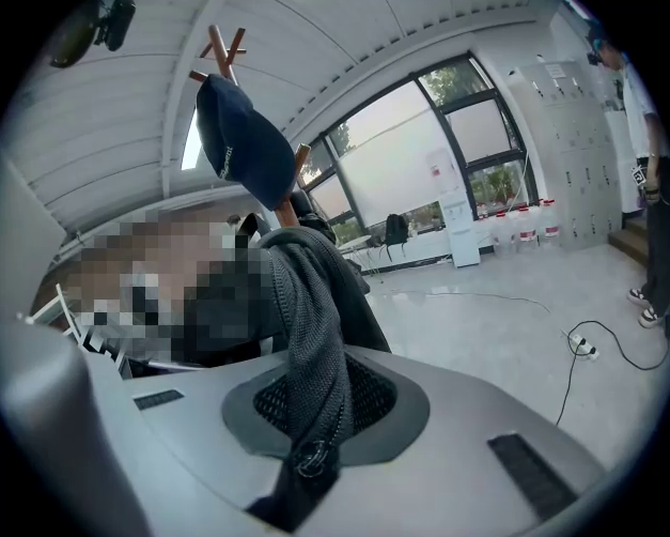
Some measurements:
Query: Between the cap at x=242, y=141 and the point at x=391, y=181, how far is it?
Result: Approximately 2.42 m
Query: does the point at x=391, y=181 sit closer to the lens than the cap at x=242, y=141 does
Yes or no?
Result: No
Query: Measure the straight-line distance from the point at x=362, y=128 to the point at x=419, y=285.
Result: Approximately 2.38 m
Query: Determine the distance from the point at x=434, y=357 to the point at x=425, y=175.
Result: Approximately 2.15 m
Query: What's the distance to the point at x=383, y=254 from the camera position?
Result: Approximately 2.37 m
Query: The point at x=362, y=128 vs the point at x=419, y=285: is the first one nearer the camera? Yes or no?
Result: No
